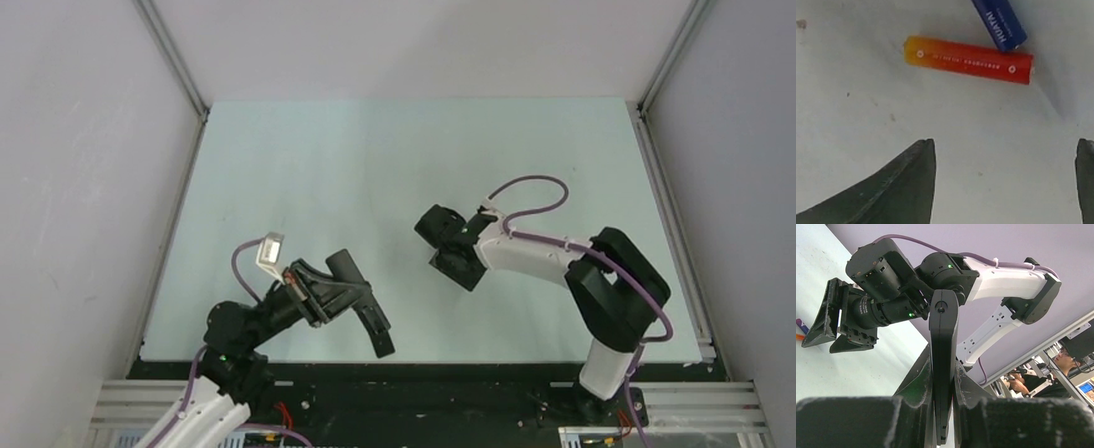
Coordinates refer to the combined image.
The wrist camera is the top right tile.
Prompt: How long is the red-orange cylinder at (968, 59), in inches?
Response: 1.7 inches

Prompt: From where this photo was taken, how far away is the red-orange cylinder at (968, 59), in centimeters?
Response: 14.8 centimeters

